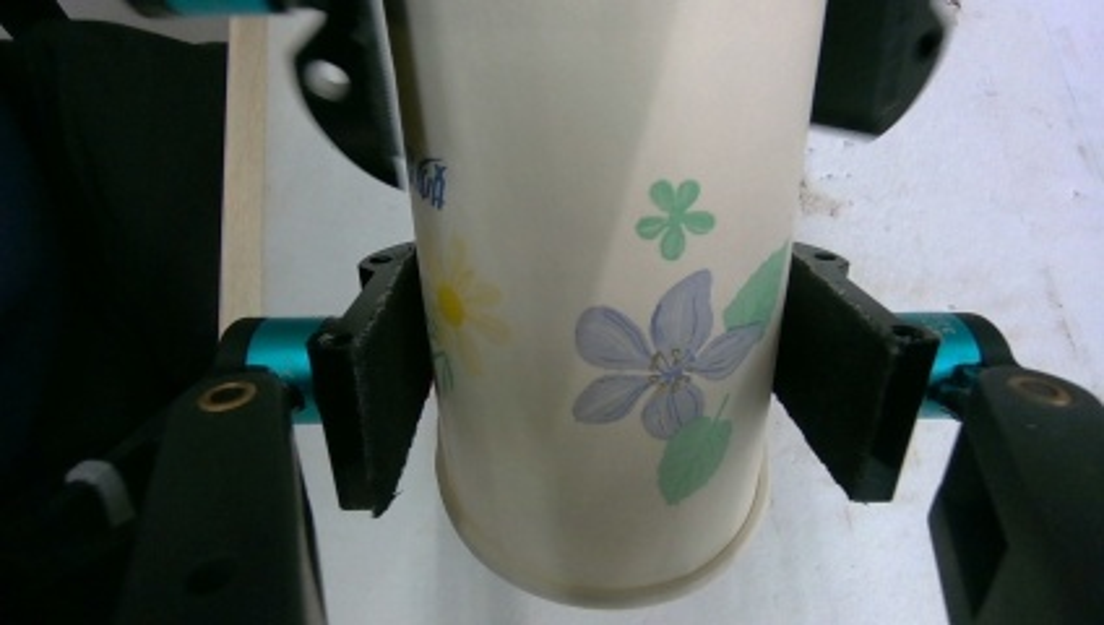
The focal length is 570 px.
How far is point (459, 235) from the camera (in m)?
0.063
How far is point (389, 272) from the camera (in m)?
0.082
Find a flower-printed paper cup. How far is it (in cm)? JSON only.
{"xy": [607, 115], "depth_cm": 5.3}
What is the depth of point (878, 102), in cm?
8.3
